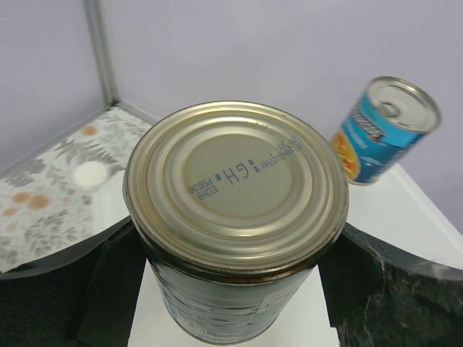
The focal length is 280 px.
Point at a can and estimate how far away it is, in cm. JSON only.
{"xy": [394, 113], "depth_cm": 30.1}
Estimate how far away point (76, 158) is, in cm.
69.6
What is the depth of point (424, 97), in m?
0.319
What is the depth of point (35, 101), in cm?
66.9
